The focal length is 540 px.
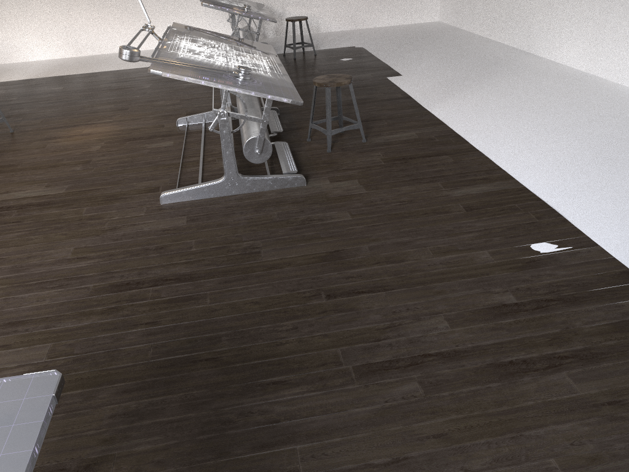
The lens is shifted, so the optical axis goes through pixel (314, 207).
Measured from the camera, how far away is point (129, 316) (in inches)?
99.3

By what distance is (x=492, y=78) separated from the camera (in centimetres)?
593

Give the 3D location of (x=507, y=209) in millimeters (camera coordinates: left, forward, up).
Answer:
(-1135, 3205, -14)

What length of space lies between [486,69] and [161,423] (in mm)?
5591

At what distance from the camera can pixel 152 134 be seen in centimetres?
497

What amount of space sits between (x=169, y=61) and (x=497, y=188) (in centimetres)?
219

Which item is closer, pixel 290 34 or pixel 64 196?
pixel 64 196

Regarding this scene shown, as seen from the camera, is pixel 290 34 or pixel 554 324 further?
pixel 290 34

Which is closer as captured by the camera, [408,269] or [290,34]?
[408,269]

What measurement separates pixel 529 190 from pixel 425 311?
1.45 meters

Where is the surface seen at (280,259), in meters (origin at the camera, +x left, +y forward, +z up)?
(0.18, 2.88, -0.28)

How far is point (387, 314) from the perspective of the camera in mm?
2412

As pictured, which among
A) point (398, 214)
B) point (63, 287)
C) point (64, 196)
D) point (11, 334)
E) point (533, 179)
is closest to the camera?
point (11, 334)

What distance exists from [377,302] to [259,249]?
804 millimetres

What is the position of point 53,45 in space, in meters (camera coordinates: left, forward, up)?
(4.28, 8.90, 2.65)

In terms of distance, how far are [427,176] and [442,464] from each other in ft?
7.48

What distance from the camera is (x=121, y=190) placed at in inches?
152

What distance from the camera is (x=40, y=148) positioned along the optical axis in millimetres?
4828

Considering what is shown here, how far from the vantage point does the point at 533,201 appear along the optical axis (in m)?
3.27

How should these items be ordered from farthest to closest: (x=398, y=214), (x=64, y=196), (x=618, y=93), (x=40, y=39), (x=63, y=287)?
(x=40, y=39) > (x=618, y=93) > (x=64, y=196) > (x=398, y=214) > (x=63, y=287)

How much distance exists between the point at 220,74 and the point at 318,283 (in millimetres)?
1545

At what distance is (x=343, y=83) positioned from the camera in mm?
4118

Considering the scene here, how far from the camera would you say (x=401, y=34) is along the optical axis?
8823 mm
